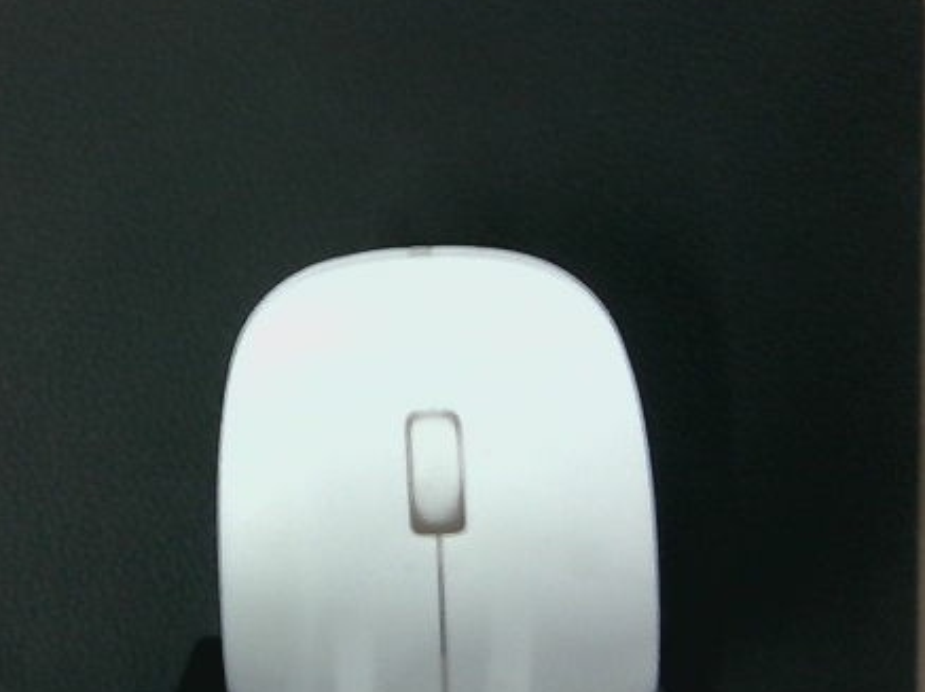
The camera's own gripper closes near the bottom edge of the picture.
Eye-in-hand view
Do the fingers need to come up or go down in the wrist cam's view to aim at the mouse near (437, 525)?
up
